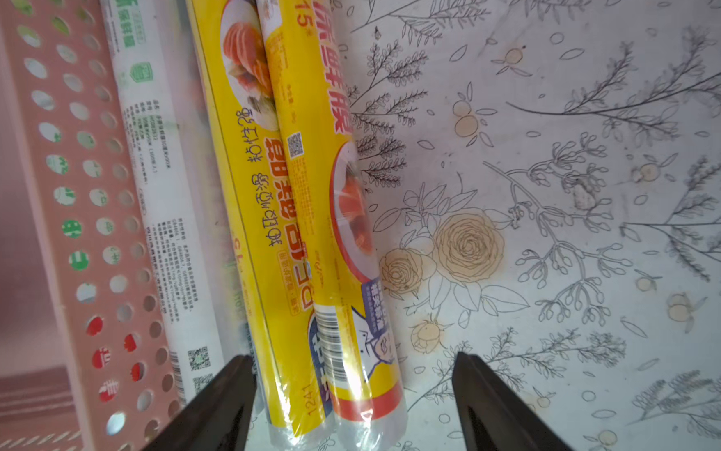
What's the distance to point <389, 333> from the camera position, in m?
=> 0.151 m
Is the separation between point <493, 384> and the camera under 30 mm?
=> no
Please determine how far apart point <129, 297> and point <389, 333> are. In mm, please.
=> 138 mm
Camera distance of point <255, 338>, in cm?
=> 14.9 cm
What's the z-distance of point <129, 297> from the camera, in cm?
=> 14.1 cm
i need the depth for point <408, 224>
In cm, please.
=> 17.0 cm
